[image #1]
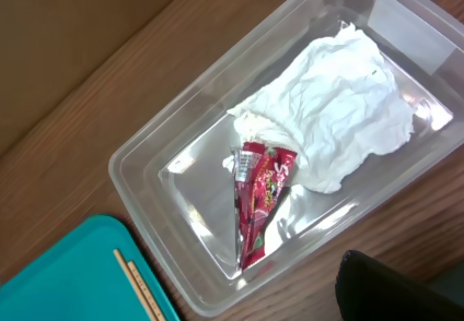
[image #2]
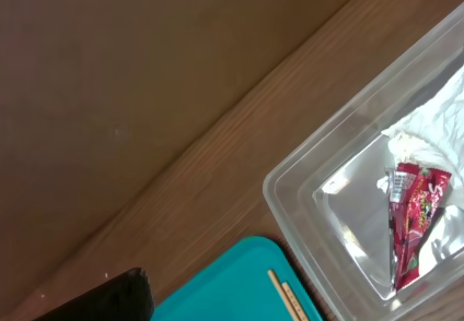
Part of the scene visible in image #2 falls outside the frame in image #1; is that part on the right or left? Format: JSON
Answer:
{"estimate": "left"}
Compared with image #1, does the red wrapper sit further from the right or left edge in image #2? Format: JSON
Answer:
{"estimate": "left"}
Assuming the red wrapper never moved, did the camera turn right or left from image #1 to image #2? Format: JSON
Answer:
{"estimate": "left"}
